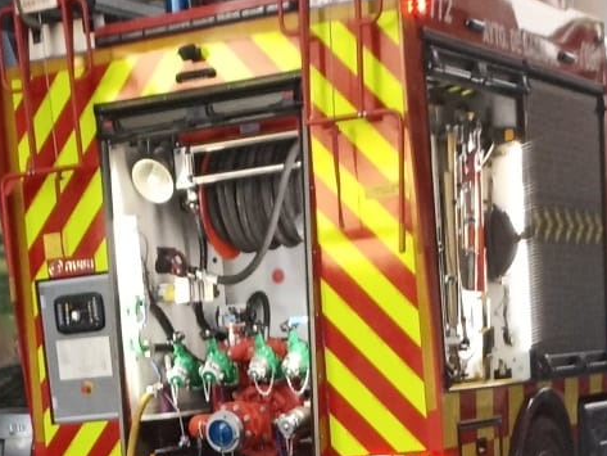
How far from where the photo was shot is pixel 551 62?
7.31 m

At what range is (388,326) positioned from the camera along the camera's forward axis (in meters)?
5.92

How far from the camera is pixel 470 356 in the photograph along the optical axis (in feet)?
21.6

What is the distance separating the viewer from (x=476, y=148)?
6854 mm

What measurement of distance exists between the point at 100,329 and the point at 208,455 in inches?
31.7

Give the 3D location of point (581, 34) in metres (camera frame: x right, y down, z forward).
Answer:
(1.57, -1.09, 7.76)

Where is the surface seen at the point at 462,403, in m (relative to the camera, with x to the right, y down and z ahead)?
(0.71, 0.79, 6.06)

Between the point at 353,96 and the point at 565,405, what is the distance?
223 cm

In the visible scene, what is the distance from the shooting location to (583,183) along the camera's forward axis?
25.0 ft

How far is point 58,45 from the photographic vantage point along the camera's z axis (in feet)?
21.9

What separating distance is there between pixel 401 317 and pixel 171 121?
4.96 feet

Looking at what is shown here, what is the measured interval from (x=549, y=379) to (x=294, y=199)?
1641mm

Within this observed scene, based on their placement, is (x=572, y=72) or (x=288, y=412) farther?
(x=572, y=72)

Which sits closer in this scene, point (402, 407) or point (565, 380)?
point (402, 407)

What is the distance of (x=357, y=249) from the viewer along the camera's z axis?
235 inches

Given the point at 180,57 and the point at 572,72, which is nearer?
the point at 180,57

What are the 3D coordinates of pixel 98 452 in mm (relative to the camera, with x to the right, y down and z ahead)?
(-991, 1084, 6460)

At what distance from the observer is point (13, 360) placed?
840cm

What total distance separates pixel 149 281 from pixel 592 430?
2.64 metres

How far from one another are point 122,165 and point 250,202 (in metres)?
0.66

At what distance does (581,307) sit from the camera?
295 inches
